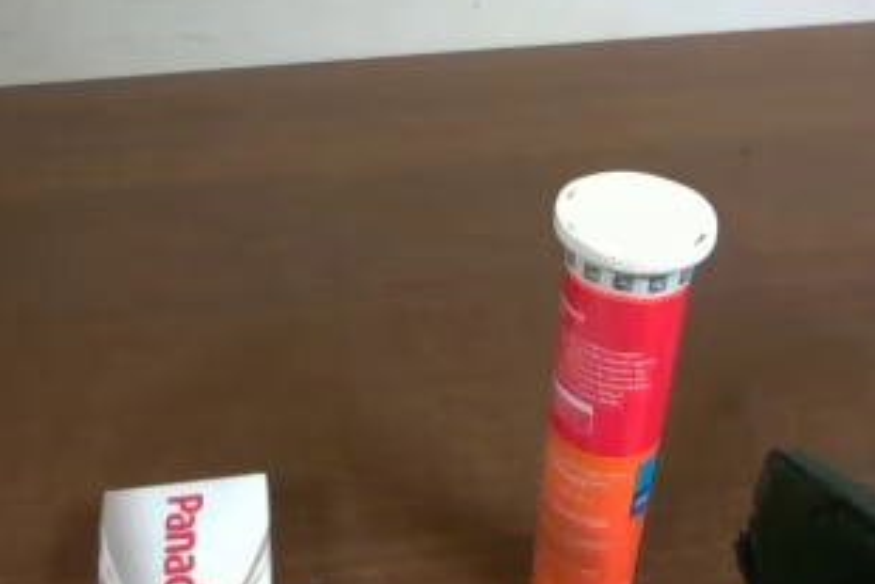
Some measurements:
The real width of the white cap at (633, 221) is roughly 3 cm.
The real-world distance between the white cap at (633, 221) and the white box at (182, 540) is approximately 15 cm.
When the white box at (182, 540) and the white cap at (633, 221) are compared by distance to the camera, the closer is the white cap.
